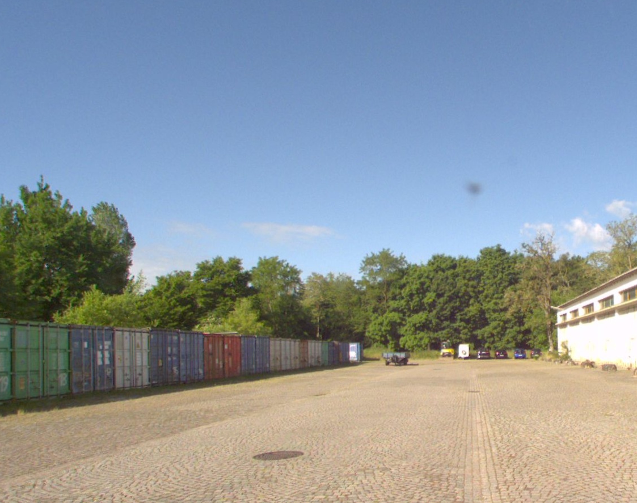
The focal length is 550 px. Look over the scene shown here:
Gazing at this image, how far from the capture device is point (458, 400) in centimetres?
1636

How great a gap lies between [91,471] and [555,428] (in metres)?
7.32

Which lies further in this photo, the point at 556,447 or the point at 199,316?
the point at 199,316

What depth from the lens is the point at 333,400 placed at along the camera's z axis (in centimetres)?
1874

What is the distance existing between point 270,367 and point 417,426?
30789mm

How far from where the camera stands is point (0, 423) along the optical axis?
15.0m

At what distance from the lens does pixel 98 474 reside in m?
8.07

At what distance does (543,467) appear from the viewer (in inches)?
242

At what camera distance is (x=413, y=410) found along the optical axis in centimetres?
1369

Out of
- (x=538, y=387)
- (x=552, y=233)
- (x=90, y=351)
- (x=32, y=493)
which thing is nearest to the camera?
(x=32, y=493)

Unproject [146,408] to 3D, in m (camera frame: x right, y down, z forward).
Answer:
(-4.89, 4.70, 17.79)

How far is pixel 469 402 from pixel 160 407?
30.8ft

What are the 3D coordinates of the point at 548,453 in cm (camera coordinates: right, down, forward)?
(320, 277, 695)

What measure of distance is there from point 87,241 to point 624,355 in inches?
1713

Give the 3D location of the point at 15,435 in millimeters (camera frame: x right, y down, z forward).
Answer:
(-5908, 3780, 12706)

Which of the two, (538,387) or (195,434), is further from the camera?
(538,387)

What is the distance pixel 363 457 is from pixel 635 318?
27325 millimetres

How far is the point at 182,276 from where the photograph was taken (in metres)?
80.9

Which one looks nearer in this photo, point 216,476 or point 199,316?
point 216,476

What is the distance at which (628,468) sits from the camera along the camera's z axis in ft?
18.5

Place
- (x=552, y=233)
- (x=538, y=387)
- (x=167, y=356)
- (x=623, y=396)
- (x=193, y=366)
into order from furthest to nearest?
(x=552, y=233), (x=193, y=366), (x=167, y=356), (x=538, y=387), (x=623, y=396)

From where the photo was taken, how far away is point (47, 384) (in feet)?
67.5

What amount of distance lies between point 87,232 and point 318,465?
53.3 meters
